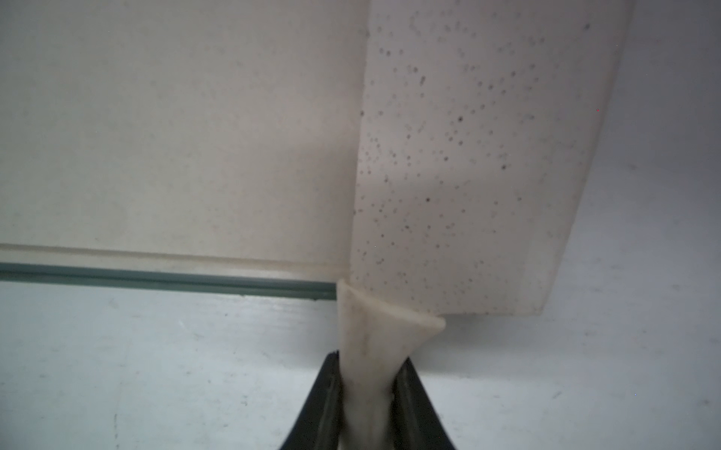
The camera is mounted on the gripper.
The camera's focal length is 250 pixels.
Input: For this photo, is point column 300, row 206 or point column 428, row 44 closer to the camera?
Output: Point column 428, row 44.
Input: Which one is more in the foreground, point column 204, row 38 or point column 65, row 300?
Output: Point column 204, row 38.
Input: How far does point column 529, row 414 lie from the point of view of this shot (m)? A rough figure will do.
Output: 0.11 m.
